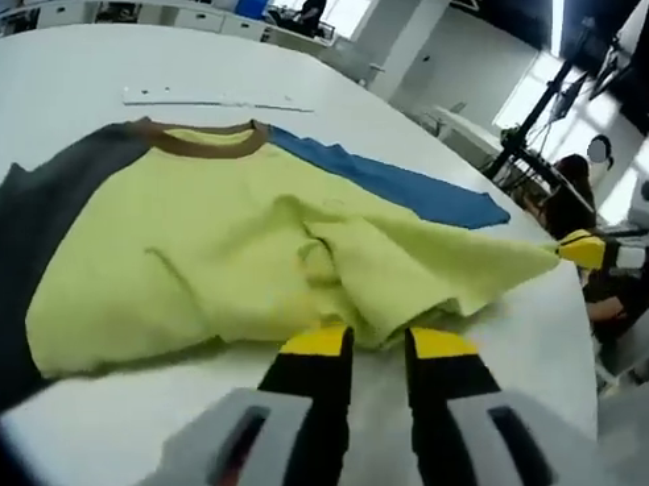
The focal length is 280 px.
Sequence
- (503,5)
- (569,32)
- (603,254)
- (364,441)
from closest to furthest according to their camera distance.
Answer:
(364,441) → (603,254) → (569,32) → (503,5)

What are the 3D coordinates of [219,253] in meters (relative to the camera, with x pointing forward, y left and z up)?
(0.137, 0.054, -0.006)

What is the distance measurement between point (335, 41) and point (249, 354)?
9.959 ft

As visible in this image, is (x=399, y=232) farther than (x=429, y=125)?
No

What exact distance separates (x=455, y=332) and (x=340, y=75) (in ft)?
2.955

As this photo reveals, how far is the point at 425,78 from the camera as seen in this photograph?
13.532 feet

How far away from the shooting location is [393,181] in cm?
32.4

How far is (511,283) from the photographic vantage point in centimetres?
19.2

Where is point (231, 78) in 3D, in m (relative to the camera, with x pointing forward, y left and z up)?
(0.377, 0.163, 0.257)

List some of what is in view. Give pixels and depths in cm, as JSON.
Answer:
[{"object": "long-sleeved garment", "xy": [205, 232], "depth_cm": 14.6}, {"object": "tripod", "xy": [529, 117], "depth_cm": 66.3}]

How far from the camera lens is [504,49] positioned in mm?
3114

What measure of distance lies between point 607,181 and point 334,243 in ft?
16.493

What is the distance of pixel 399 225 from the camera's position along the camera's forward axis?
0.183 m

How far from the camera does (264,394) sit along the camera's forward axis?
0.072m

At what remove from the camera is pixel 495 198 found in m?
0.515

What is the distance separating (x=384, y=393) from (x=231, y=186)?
0.166 m

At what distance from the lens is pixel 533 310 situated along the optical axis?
247mm

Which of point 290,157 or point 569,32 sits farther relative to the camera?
point 569,32
